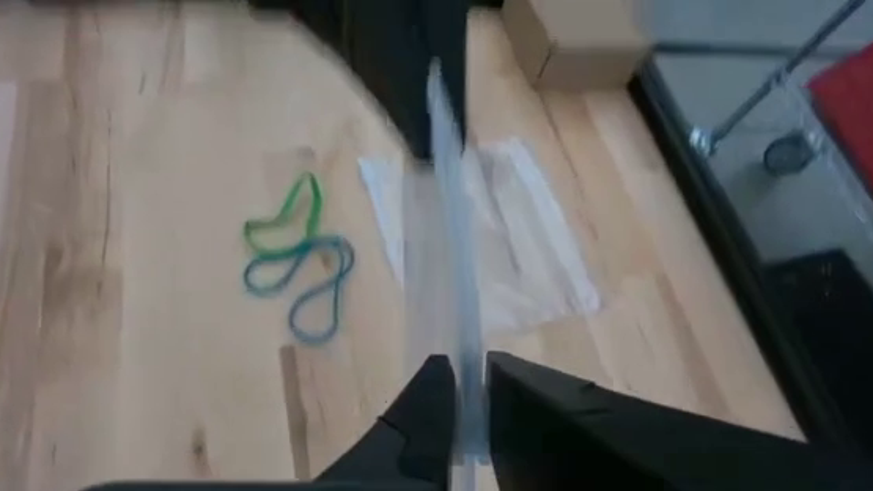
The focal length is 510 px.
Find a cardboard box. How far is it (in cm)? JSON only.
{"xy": [581, 46], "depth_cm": 44.3}
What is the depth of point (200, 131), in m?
0.382
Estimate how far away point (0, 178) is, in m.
0.335
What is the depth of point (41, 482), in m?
0.264
